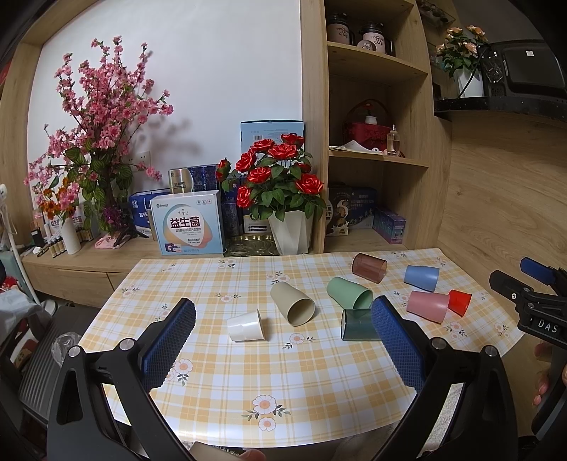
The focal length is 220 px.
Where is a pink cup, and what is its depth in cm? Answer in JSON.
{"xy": [427, 306], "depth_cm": 41.6}
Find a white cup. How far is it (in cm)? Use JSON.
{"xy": [245, 325], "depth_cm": 39.3}
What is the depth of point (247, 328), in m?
0.390
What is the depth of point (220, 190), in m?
0.818
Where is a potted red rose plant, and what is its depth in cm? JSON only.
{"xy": [280, 192], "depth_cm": 59.3}
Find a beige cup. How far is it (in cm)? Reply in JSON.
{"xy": [292, 303], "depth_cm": 43.1}
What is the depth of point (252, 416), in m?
0.257
